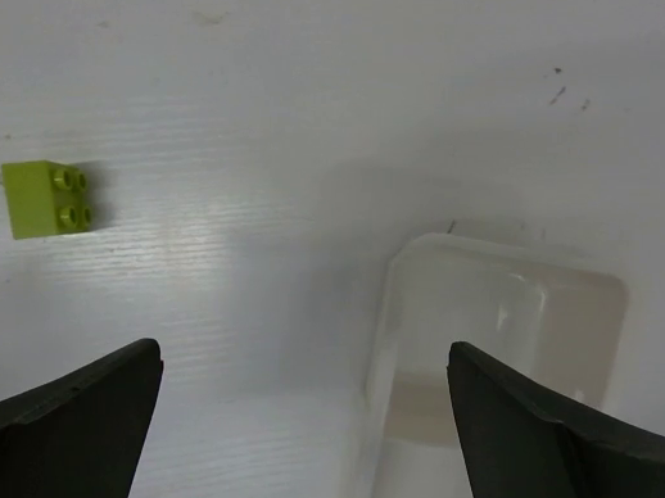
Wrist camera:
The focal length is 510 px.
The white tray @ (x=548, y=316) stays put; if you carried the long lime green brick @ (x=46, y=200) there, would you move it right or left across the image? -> right
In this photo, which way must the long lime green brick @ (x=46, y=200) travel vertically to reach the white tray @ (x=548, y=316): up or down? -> down
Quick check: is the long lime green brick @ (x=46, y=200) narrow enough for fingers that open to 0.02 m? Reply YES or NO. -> NO
